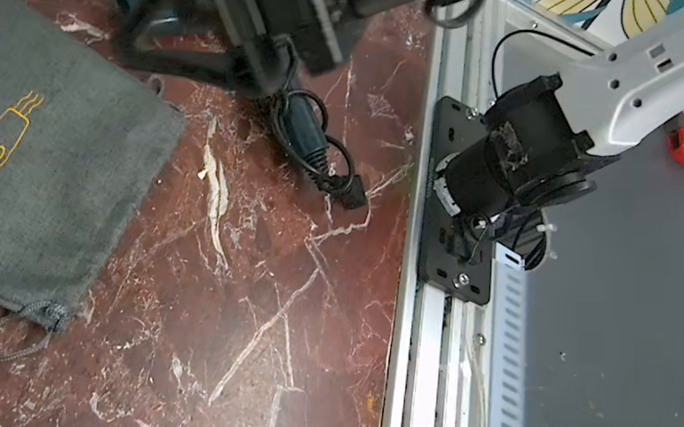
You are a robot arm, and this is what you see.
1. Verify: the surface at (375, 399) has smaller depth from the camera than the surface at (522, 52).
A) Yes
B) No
A) Yes
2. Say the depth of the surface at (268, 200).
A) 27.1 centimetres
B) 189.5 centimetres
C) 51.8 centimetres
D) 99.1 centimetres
C) 51.8 centimetres
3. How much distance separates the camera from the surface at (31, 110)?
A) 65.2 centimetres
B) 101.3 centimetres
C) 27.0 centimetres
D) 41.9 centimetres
D) 41.9 centimetres
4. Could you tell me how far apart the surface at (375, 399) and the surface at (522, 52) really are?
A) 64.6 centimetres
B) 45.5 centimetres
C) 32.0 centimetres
B) 45.5 centimetres
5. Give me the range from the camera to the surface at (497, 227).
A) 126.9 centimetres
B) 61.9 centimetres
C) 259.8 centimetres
B) 61.9 centimetres
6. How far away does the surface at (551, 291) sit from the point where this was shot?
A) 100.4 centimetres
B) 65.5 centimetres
B) 65.5 centimetres
